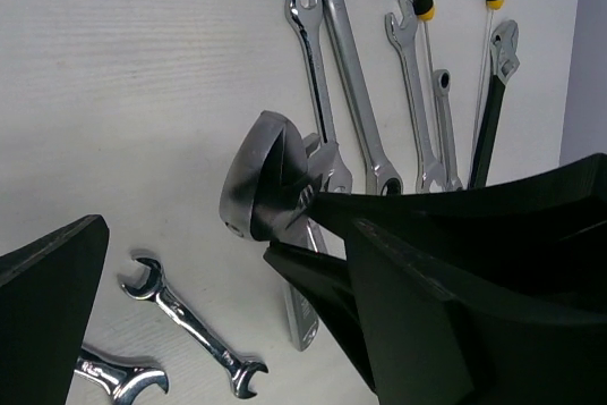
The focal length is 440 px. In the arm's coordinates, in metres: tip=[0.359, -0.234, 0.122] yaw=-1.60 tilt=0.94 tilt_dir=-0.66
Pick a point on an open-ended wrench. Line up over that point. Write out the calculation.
Open-ended wrench: pixel (122, 381)
Going straight down, the gripper lands at: (217, 223)
Gap right in the picture ~ 0.001 m
Gap up in the picture ~ -0.113 m
Picture right, in the arm's axes = (cos(yaw), sin(yaw)) = (cos(-1.60), sin(-1.60)) = (-0.029, -1.000)
Picture up, in the arm's axes = (-sin(yaw), cos(yaw)) = (1.000, -0.029)
Move = gap right * picture right + gap up * picture up = 0.001 * (-0.029, -1.000) + (-0.113) * (1.000, -0.029) = (-0.113, 0.002) m
Target = tip + move = (0.359, -0.234) + (-0.113, 0.002) = (0.246, -0.232) m
Distance to move = sqrt((-0.113)**2 + 0.002**2) = 0.113 m
Lined up before the move (within 0.02 m)? 0.113 >= 0.02, so no
